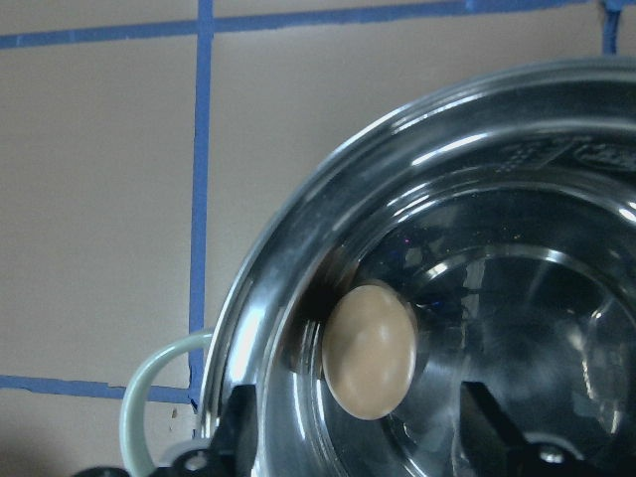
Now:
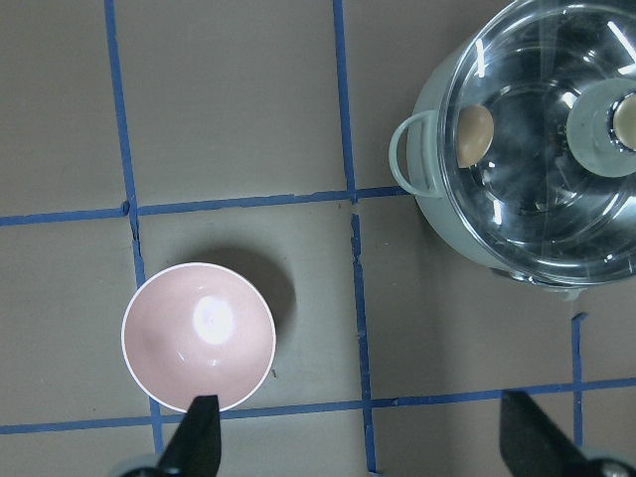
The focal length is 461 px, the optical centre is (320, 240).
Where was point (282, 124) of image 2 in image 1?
[102, 269]
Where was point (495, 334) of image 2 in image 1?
out of view
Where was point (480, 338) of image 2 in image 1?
out of view
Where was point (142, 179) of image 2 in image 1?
out of view
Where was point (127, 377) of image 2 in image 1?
out of view
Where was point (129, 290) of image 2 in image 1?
out of view
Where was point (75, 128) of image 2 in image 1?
out of view
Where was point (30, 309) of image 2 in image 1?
out of view
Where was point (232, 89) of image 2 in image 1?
[38, 208]
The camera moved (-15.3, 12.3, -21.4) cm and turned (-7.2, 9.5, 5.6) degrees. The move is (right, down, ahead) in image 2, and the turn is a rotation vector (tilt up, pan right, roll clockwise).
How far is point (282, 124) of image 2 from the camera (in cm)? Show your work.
Match in image 1: (102, 269)
Lens distortion: small
Without the rotation = (102, 269) rotated by (7.2, -9.5, -5.6) degrees = (2, 238)
Parallax in x = 2 - 282 = -280 px
Pixels from centre = 2 - 320 = -318 px
Depth = (focal length · move right - pixels from centre · move ahead) / parallax = (461 · (-15.3) - (-318) · (-21.4)) / (-280) = (-7053.3 - 6805.2) / (-280) = -13858.5 / (-280) = 49.5 cm
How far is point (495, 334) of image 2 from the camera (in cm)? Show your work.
Match in image 1: out of view, so can't triangulate
Depth ≈ 51.7 cm
